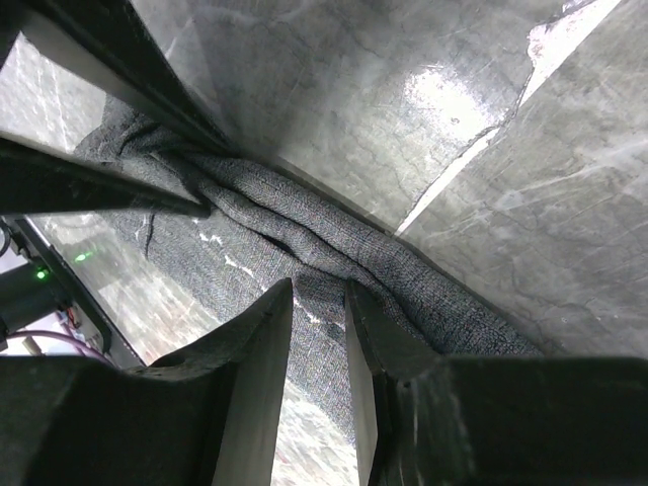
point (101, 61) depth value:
3.9 inches.
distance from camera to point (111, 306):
15.1 inches.
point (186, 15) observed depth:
6.0 inches.
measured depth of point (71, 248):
15.2 inches.
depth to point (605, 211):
3.7 inches.
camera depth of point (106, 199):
4.5 inches.
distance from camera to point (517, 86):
3.7 inches.
